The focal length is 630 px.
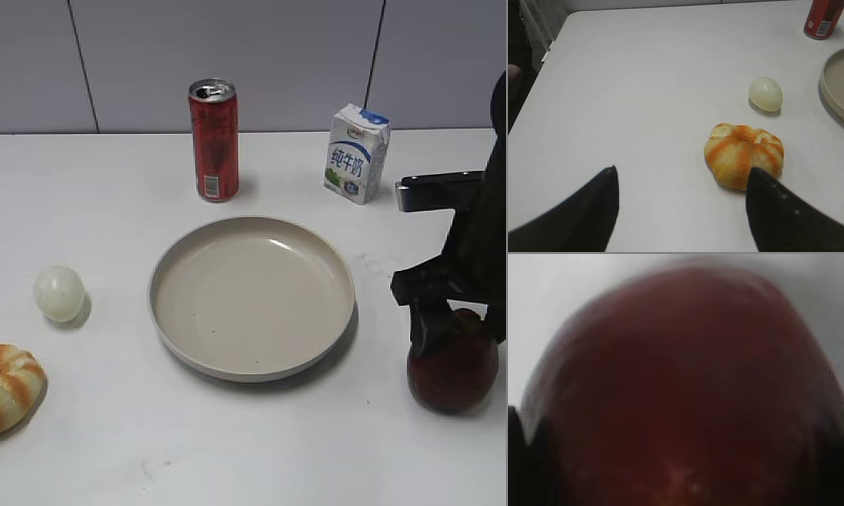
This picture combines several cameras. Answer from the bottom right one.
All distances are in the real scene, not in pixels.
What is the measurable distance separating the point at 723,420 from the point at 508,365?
0.345ft

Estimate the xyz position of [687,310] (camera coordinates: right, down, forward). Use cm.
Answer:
(0.2, -1.3, 11.6)

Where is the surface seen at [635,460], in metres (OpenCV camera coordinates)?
(-0.006, 0.012, 0.099)

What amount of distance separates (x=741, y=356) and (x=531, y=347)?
0.306 feet

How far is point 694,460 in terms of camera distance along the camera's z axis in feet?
0.32

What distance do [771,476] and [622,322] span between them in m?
0.04

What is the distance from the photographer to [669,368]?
0.10 m

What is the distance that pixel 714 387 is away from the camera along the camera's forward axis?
0.10 m

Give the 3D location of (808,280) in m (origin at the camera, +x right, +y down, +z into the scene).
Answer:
(0.036, -0.027, 0.169)

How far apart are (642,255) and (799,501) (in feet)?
0.29

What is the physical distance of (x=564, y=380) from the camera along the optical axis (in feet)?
0.37

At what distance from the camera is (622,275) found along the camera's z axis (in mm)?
172

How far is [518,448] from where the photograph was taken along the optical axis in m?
0.11

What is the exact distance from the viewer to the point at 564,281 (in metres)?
0.17

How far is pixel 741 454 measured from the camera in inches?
3.89

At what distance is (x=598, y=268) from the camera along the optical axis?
0.17 metres
